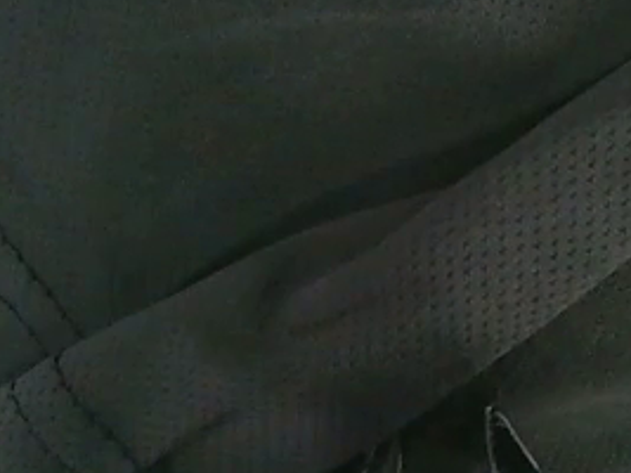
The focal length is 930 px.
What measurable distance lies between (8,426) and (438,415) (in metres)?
0.062

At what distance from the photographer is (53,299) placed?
0.422 ft

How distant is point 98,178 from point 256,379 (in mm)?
35

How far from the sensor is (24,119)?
124 millimetres

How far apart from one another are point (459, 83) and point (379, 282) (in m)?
0.028

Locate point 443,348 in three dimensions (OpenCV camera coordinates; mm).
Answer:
(18, 15, 125)

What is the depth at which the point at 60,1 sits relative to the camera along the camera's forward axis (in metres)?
0.118

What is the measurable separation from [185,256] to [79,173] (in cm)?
1.7

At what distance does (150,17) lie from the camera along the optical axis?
11.9cm

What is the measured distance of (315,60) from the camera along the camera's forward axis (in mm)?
121

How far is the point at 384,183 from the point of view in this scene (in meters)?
0.129

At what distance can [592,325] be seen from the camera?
0.137 meters

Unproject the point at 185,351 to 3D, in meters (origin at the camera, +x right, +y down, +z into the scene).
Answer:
(-0.018, 0.016, 0.131)

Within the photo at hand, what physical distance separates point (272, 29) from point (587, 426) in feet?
0.257

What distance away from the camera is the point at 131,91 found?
12.3cm

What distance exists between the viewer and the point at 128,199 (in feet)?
0.423

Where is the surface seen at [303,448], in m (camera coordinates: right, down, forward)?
(-0.002, 0.031, 0.135)

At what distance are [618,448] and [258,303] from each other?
6.4 centimetres
